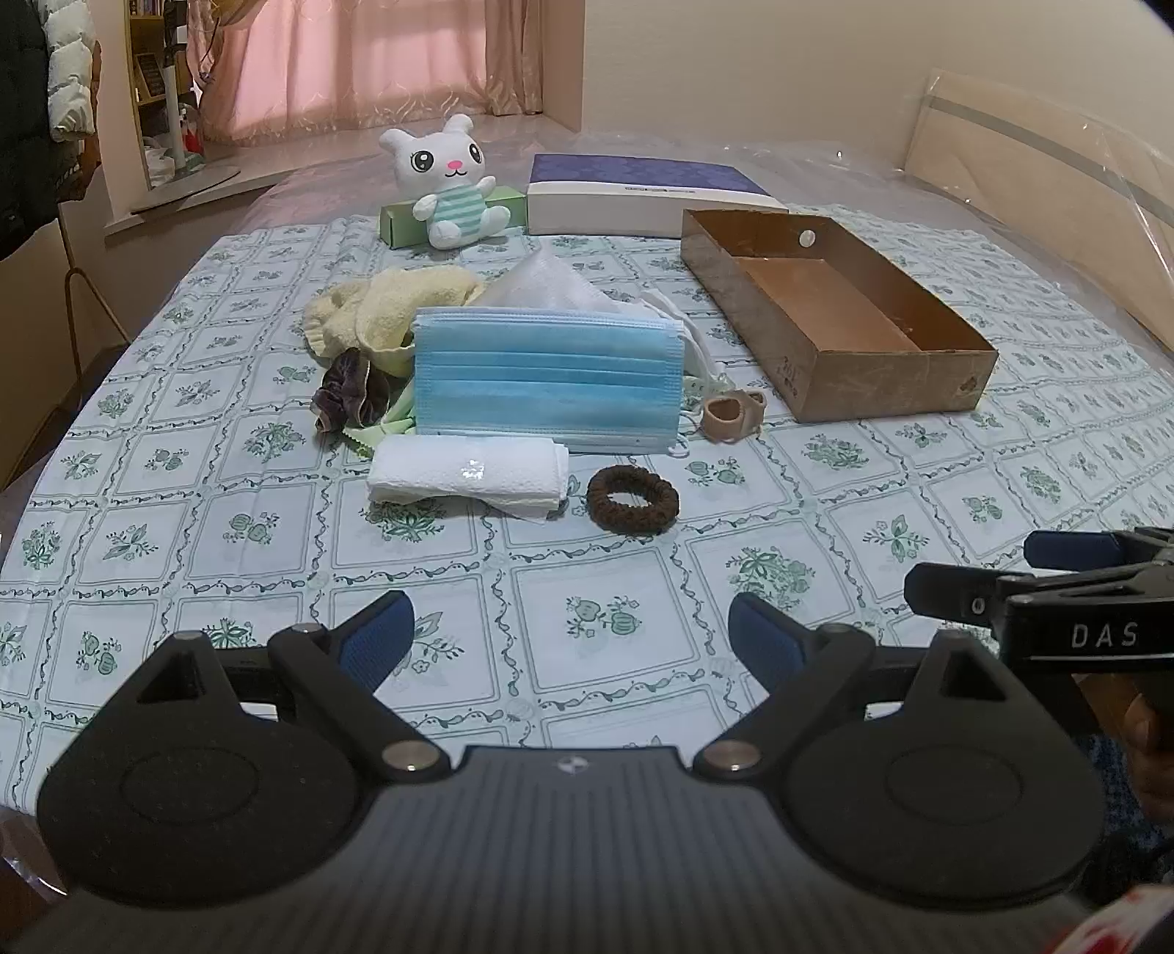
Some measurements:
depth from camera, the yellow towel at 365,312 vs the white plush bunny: closer
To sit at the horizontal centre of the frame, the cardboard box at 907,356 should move left.
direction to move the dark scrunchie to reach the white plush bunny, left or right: left
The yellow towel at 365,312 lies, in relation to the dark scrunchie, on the left side of it in the image.
